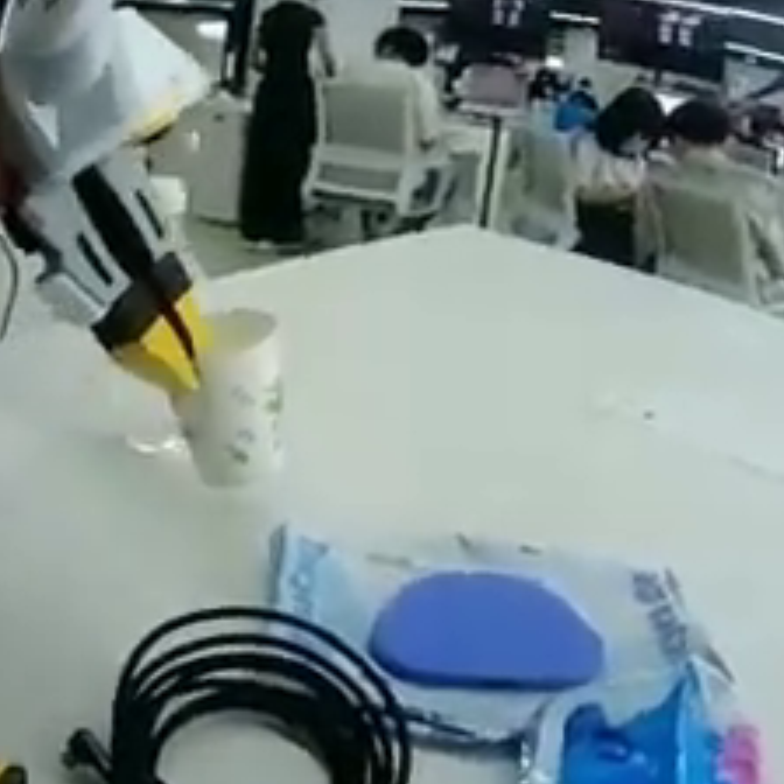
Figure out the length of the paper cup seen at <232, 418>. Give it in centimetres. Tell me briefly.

End to end, the paper cup seen at <232, 418> spans about 9.5 cm.

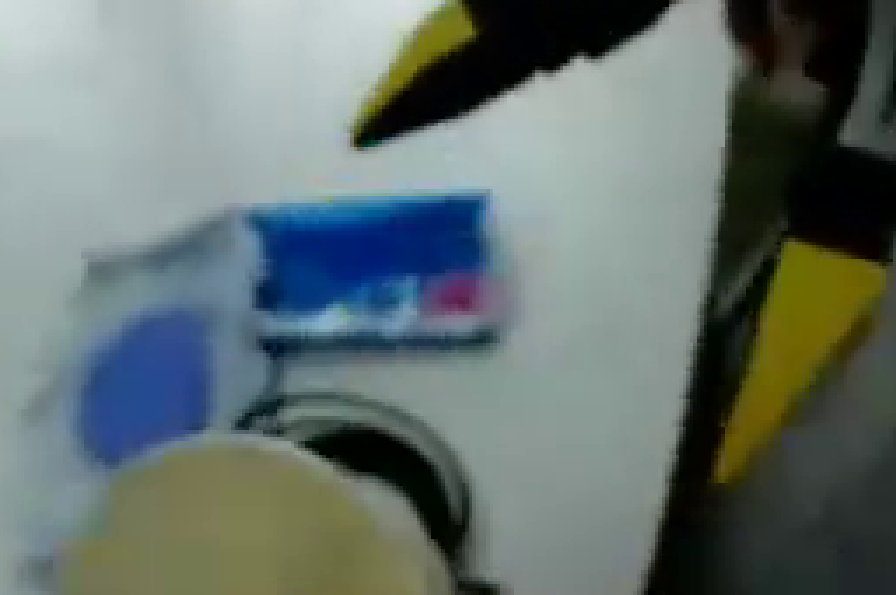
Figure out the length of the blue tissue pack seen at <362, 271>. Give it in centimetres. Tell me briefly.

End to end, the blue tissue pack seen at <362, 271> spans about 12.3 cm.

